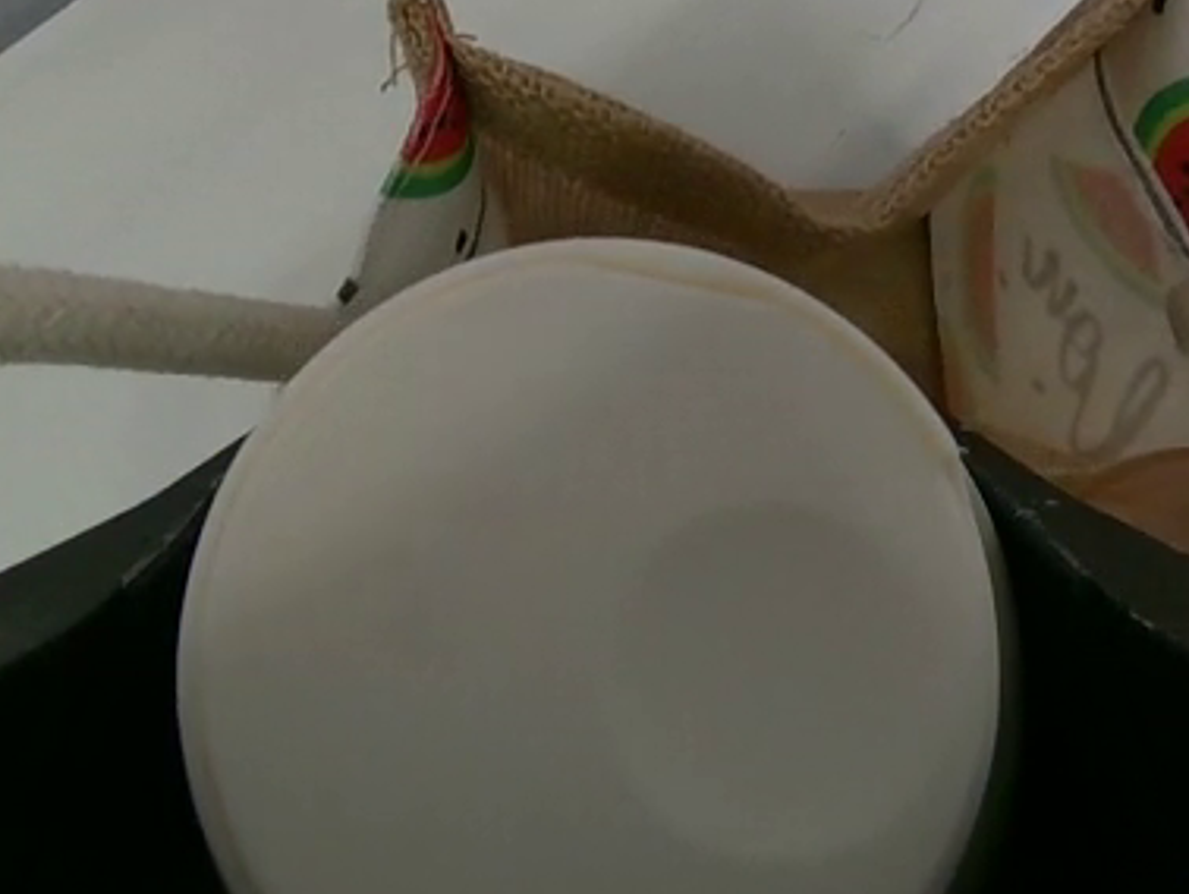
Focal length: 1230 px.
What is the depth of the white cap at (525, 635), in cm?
8.0
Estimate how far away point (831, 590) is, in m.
0.091
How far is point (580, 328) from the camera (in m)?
0.099
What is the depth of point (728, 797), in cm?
8.6
